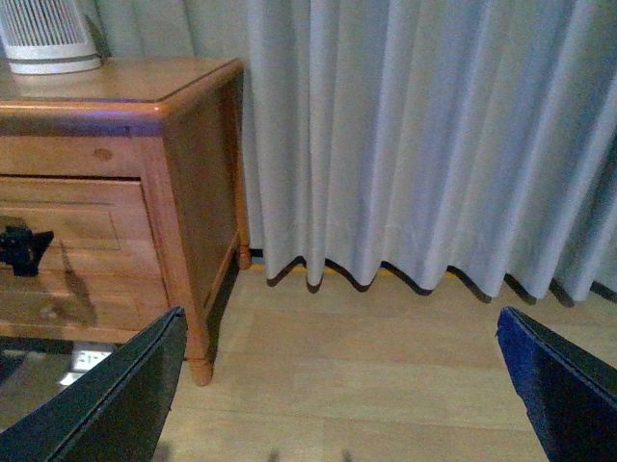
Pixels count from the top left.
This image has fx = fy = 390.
From the jaws, how far left or right is the nightstand at <183, 192>, in m? Answer: 0.174 m left.
The nightstand at <183, 192> — how far ahead of the fingertips along the approach axis, in m? Answer: 0.388 m.
